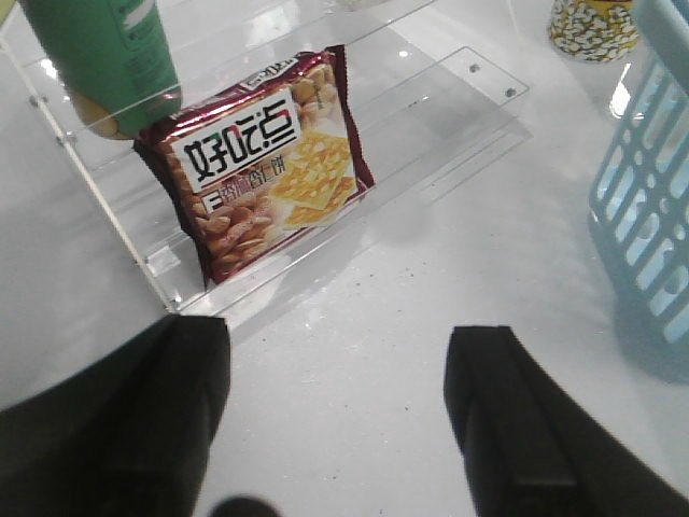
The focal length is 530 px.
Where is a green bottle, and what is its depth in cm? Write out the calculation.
Position in the image: (102, 59)
Edges: (59, 78), (162, 25)
Span in pixels = sqrt((162 - 59)^2 + (78 - 25)^2) = 116 px
Real span ≈ 6.5 cm
Depth = focal length * real span / span in pixels = 530 * 6.5 / 116 = 29.7 cm
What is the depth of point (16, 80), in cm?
52.2
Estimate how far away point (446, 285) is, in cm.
38.6
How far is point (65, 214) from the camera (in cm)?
42.7
